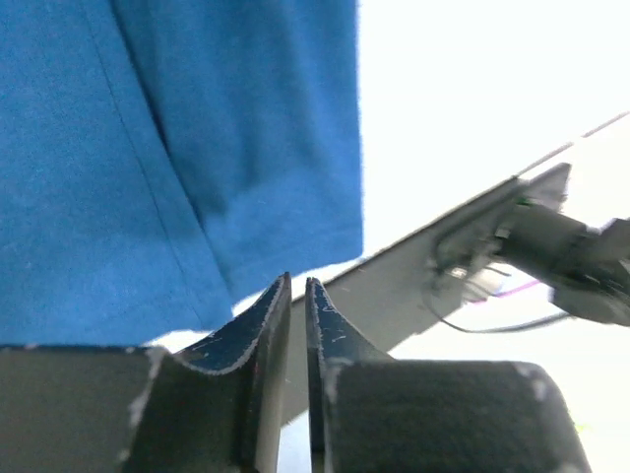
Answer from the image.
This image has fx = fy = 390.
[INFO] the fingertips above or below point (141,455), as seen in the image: above
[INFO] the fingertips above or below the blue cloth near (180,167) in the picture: below
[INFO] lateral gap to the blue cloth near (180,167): left: 54mm
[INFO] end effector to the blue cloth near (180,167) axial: 52mm
